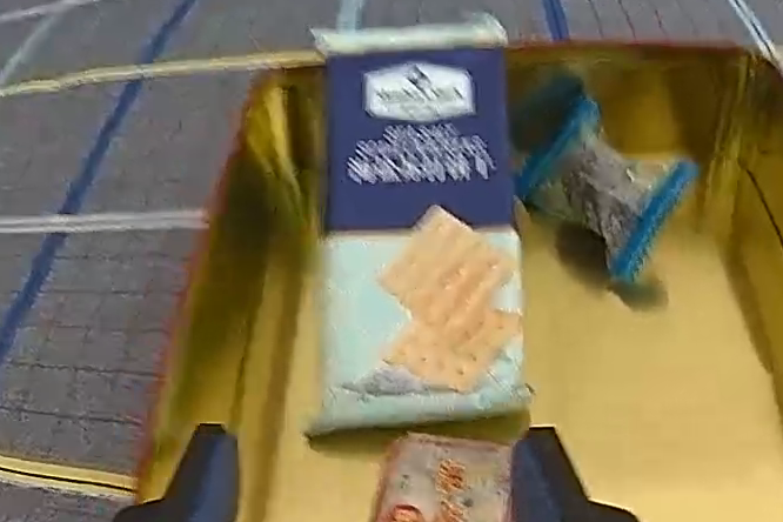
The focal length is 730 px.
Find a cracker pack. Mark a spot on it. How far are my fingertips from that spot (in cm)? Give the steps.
Where the fingertips would meet: at (373, 449), depth ≈ 13.1 cm
Cracker pack: at (421, 302), depth ≈ 19.0 cm
Forward = object depth - fingertip depth = 19.0 - 13.1 = 5.9 cm
Right of the fingertips ≈ 1.3 cm
Down from the fingertips ≈ -2.4 cm
Distance = √(forward² + right² + down²) = √(5.9² + 1.3² + (-2.4)²) = 6.5 cm
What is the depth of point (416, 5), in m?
0.361
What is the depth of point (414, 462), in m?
0.159
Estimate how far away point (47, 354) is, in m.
0.229
